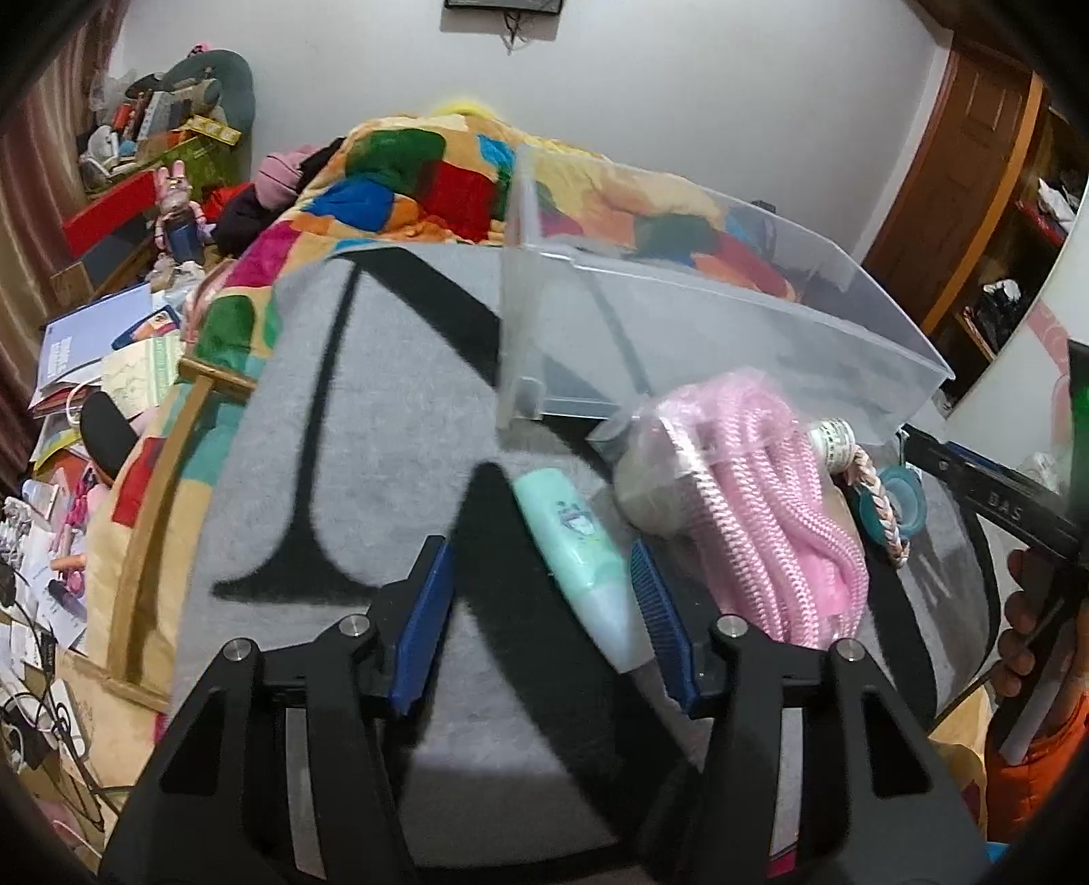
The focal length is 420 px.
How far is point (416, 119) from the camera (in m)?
0.584
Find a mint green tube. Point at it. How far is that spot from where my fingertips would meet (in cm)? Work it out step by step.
Where the fingertips would meet: pixel (543, 549), depth: about 13.1 cm
Mint green tube: pixel (584, 560), depth: about 11.8 cm
Forward = object depth - fingertip depth = 11.8 - 13.1 = -1.3 cm
Right of the fingertips: about 1.2 cm
Down from the fingertips: about 0.0 cm
Straight-line distance = sqrt(forward^2 + right^2 + down^2) = sqrt((-1.3)^2 + 1.2^2 + 0.0^2) = 1.8 cm
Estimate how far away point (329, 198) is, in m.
0.497
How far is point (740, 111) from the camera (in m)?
1.208
